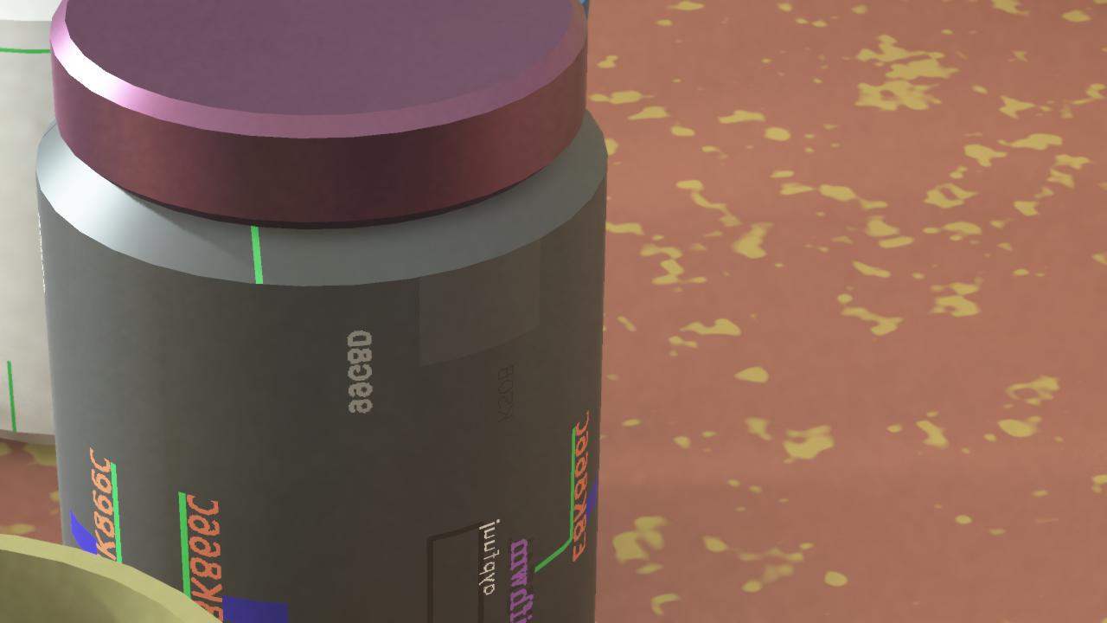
Report the depth value at the surface at (783, 620). Reply in plain English.
Answer: It's roughly 51.2 cm from the lens.
What's the difference between how far the surface at (915, 547) is and how far the surface at (587, 433) is from the camera? Reply in plain English.
Answer: 13.1 cm farther.
Let me know the depth of the surface at (570, 407). Reply in plain English.
Answer: Roughly 39.3 cm from the viewpoint.
How far away does the surface at (596, 221) sit from the point where this was shot? Reply in plain English.
Answer: 38.9 cm.
Is it the surface at (179, 219) or the surface at (721, 83) that's farther from the camera? Reply in plain English.
Answer: The farther one is the surface at (721, 83).
Distance from the surface at (783, 620) to the surface at (570, 407)? Reply in plain English.
Answer: Looks like 13.1 cm.
